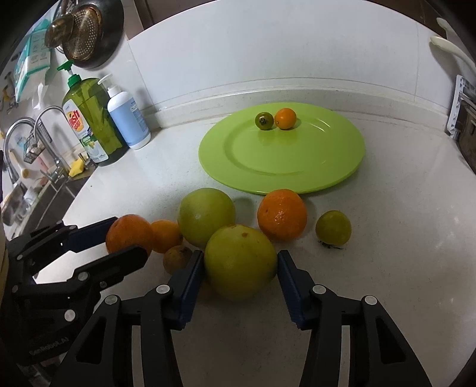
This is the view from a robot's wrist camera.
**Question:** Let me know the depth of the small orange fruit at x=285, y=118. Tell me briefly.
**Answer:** Depth: 24 cm.

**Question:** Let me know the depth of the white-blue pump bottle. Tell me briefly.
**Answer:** Depth: 29 cm.

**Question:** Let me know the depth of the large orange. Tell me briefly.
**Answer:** Depth: 11 cm.

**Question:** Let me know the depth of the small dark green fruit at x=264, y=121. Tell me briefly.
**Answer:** Depth: 25 cm.

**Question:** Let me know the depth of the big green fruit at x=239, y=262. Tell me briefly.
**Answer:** Depth: 10 cm.

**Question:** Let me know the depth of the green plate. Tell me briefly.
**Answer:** Depth: 18 cm.

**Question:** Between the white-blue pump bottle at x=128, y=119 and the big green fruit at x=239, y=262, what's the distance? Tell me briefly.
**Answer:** Straight line: 36 cm.

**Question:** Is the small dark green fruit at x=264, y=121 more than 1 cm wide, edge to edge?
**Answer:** Yes

